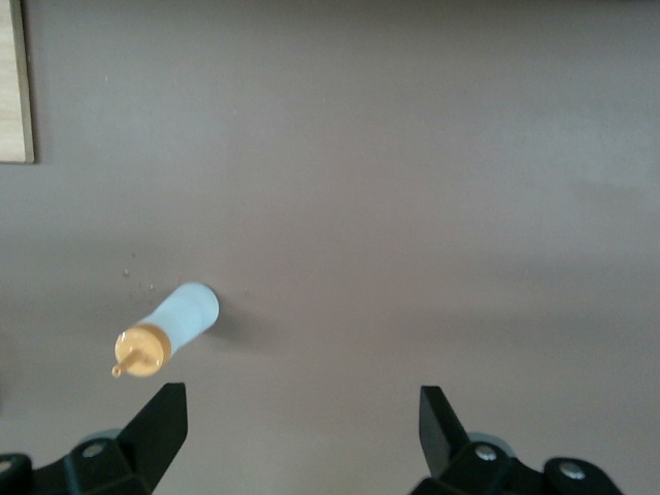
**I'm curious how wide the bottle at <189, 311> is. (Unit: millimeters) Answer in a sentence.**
For the bottle at <189, 311>, the width is 51 millimeters.

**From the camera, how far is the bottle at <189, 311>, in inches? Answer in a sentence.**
The depth of the bottle at <189, 311> is 19.5 inches.

